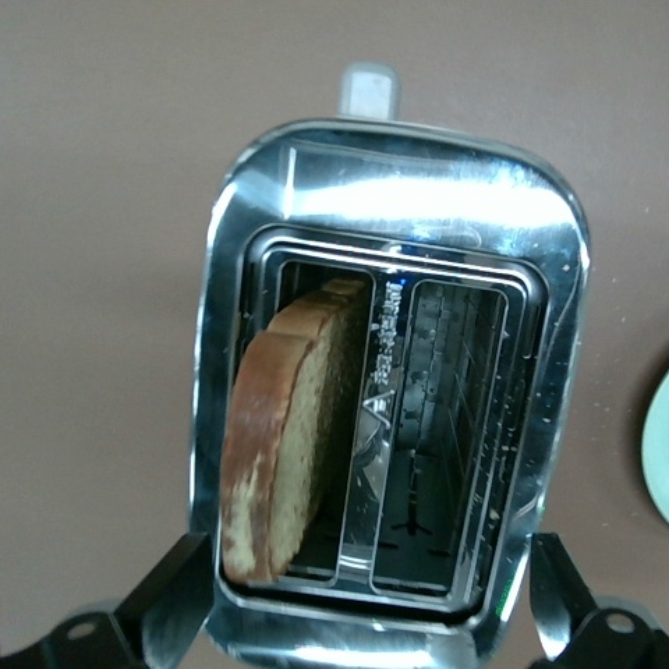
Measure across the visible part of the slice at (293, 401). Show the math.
Real size ≈ 11.0 cm
Edge pixels: (268, 581), (309, 294)
Apparent size = √((309 − 268)² + (581 − 294)²) = 290 px
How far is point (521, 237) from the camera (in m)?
0.202
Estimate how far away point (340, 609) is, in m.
0.239
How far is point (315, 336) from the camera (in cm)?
20.0
